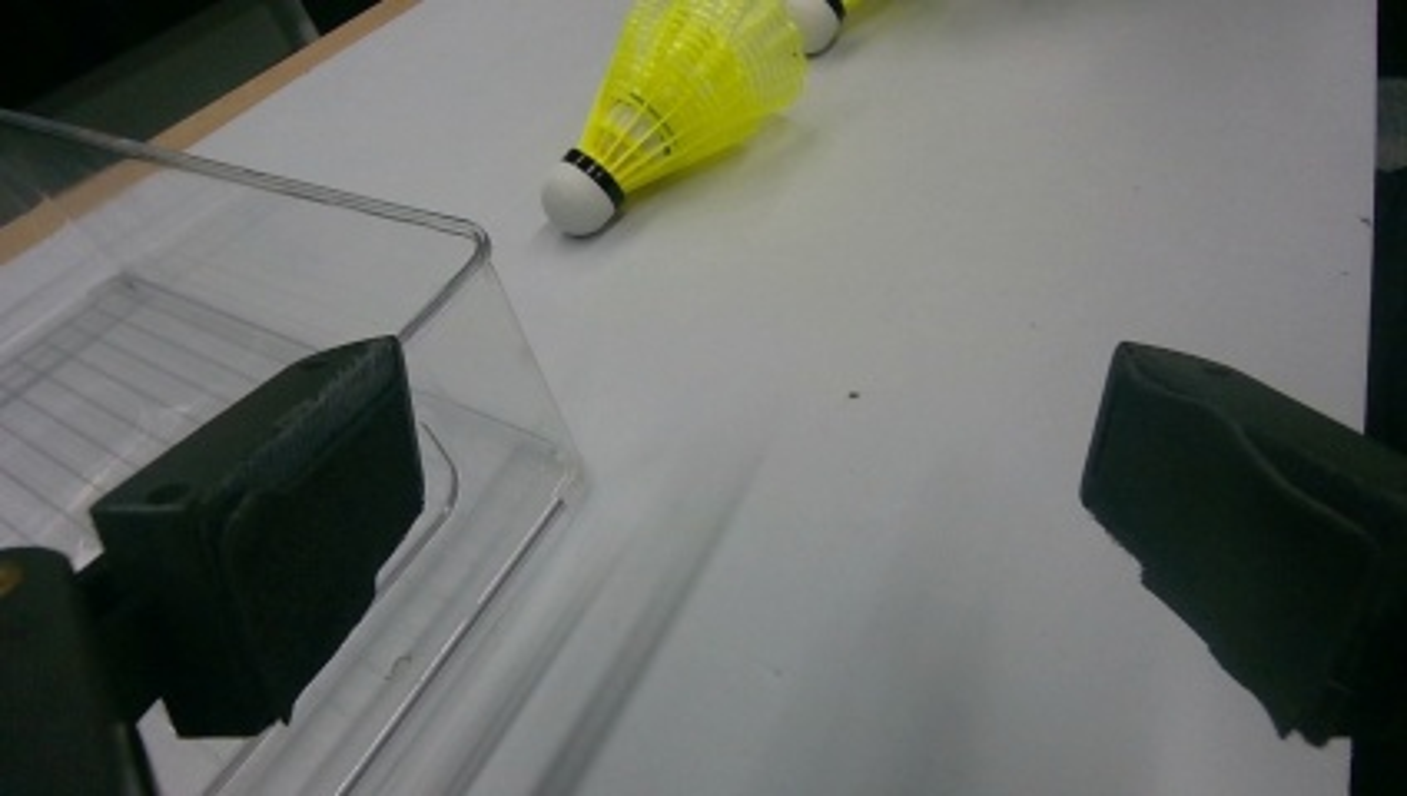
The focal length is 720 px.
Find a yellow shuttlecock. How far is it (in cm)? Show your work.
Pixel: (705, 74)
Opposite edges: (622, 39), (696, 160)
Size in the image = sqrt((696 - 622)**2 + (160 - 39)**2) = 142 px
Actual size ~ 5.1 cm
Distance = focal length * actual size / size in the image = 720 * 5.1 / 142 = 25.9 cm
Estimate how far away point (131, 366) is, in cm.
25.9
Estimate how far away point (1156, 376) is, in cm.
7.3
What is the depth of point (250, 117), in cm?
40.3
